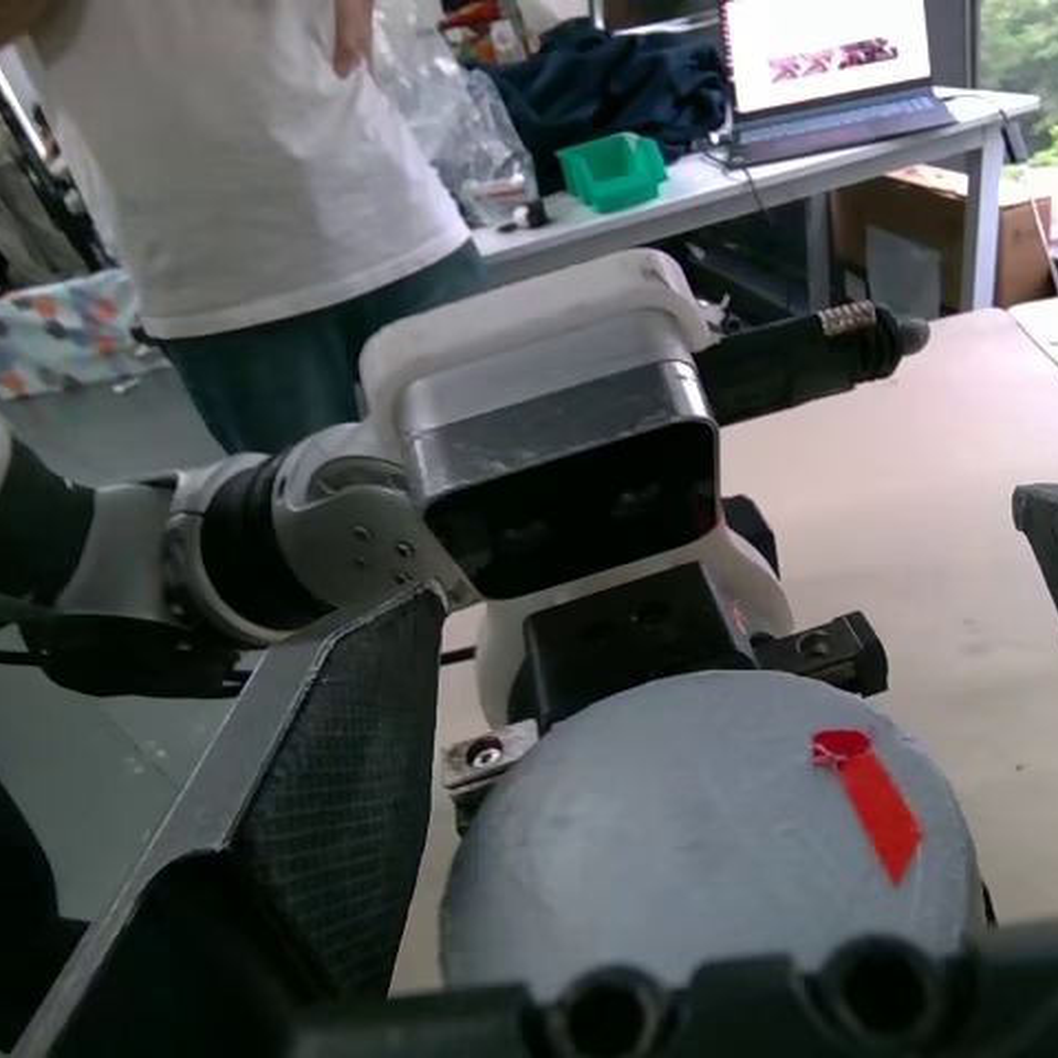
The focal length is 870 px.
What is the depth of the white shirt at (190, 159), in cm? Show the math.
Physical size: about 36.3 cm
Edge pixels: (91, 206), (370, 75)
Apparent size = sqrt((370 - 91)^2 + (206 - 75)^2) = 308 px
Distance from the camera = focal length * physical size / apparent size = 870 * 36.3 / 308 = 102.5 cm
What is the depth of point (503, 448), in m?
0.11
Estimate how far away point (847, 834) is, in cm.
8.1
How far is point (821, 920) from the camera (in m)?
0.08
